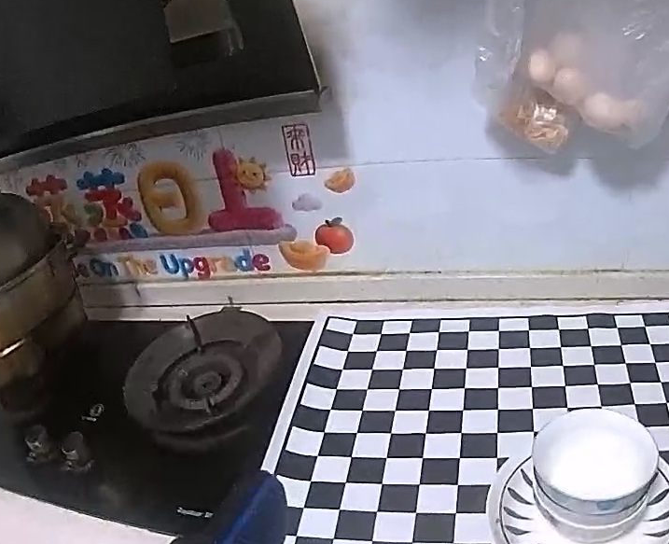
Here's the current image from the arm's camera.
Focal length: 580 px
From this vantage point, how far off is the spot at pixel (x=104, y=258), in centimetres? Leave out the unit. 128.4
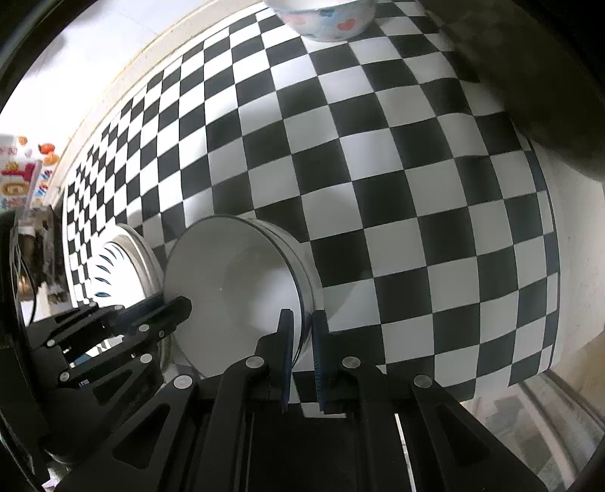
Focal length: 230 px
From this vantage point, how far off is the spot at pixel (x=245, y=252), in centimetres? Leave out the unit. 19.0
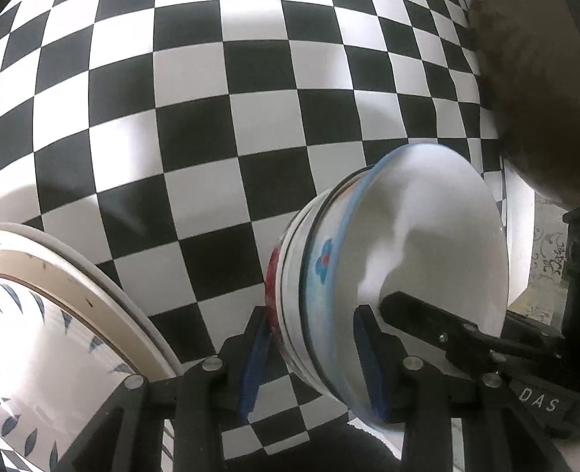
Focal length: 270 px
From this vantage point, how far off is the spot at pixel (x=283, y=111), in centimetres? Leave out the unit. 19.4
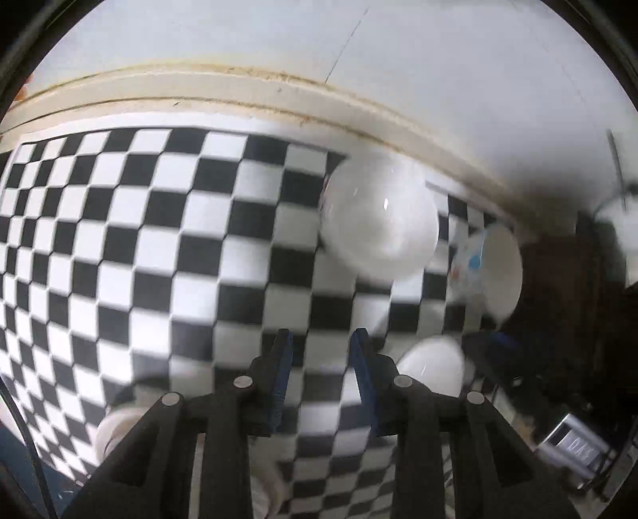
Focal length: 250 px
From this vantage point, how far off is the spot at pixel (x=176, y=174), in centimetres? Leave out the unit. 20.6
